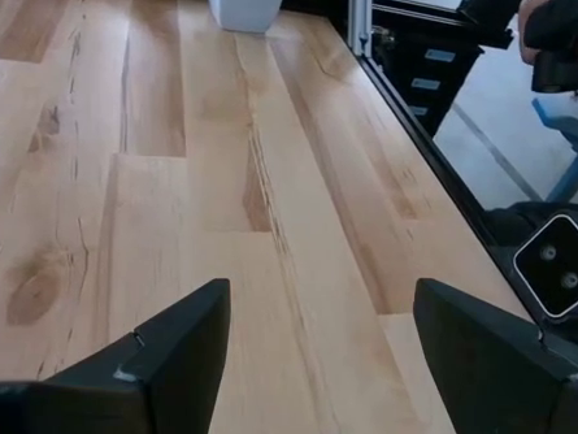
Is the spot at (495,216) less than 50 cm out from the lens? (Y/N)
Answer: Y
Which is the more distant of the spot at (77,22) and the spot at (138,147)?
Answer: spot at (77,22)
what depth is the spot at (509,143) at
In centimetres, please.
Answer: 232.4
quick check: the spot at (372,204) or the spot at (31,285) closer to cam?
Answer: spot at (31,285)
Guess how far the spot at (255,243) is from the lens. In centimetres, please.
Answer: 22.7
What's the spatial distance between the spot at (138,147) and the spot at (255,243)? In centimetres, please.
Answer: 10.2
